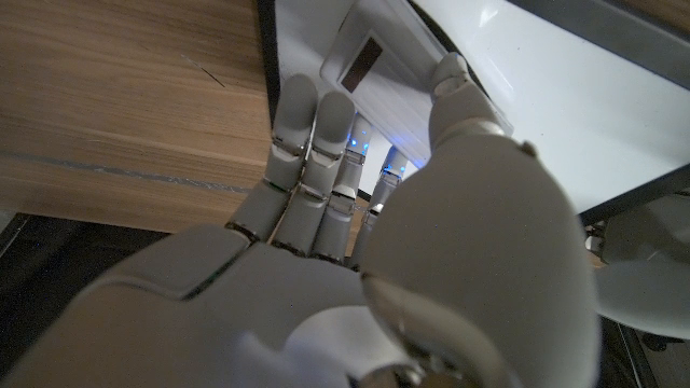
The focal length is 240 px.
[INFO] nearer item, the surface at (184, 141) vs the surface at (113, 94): The surface at (113, 94).
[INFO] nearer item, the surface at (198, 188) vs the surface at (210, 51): The surface at (210, 51).
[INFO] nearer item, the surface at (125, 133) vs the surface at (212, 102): The surface at (212, 102).
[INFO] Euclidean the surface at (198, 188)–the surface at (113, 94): 165 mm.
